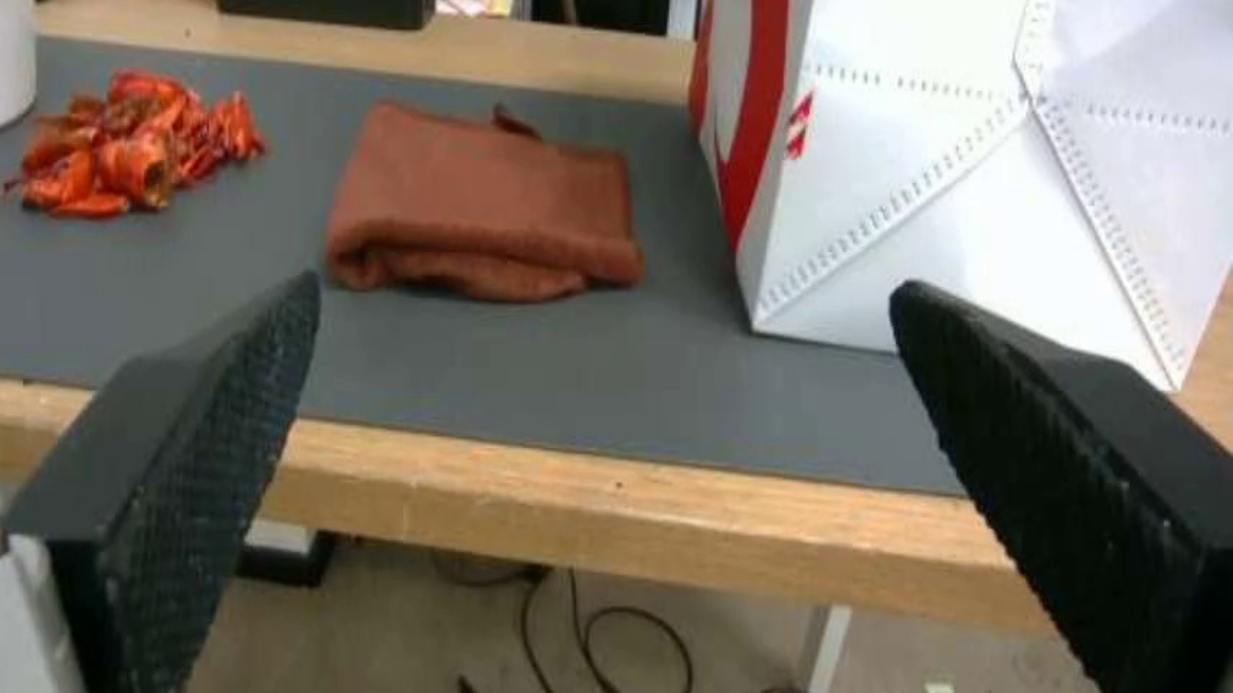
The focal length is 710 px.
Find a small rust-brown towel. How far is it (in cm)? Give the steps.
Position in the image: (486, 211)
Edges: (337, 192), (630, 215)
Span in the image = √((630 − 337)² + (215 − 192)²) = 294 px
Actual span ≈ 16.3 cm
Depth = focal length × actual span ÷ span in the image = 710 × 16.3 ÷ 294 = 39.4 cm
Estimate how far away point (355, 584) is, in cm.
124.2
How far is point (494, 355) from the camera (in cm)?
32.1
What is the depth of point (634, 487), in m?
0.264
